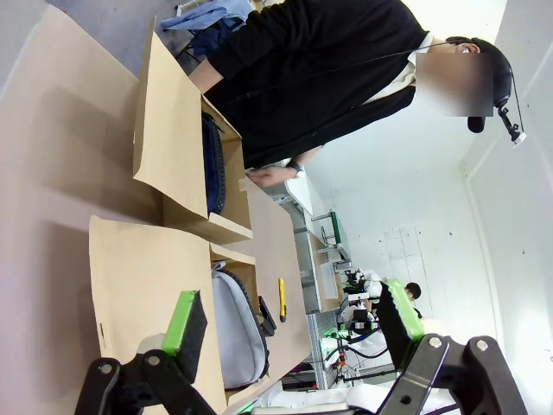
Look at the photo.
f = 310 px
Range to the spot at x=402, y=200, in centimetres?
Estimated at 371.8cm.

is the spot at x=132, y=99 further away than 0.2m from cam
yes

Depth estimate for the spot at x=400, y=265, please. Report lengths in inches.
137.9in.

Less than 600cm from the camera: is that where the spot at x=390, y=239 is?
yes

